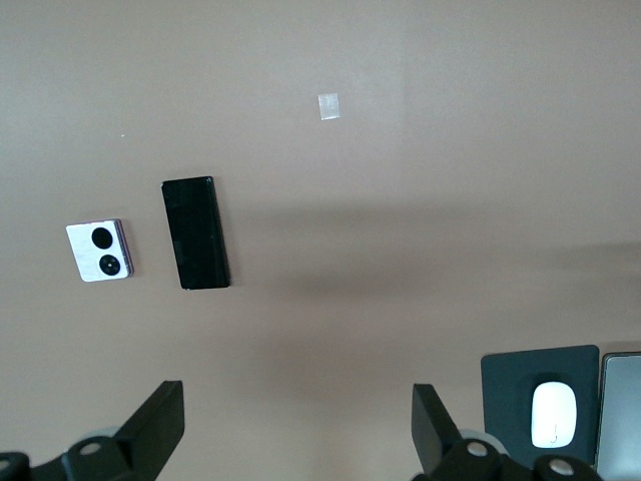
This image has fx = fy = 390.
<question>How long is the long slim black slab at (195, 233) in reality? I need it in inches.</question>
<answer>6.1</answer>
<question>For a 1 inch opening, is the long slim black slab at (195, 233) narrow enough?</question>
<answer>No.</answer>
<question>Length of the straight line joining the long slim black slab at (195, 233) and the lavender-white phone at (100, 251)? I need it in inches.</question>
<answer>5.7</answer>
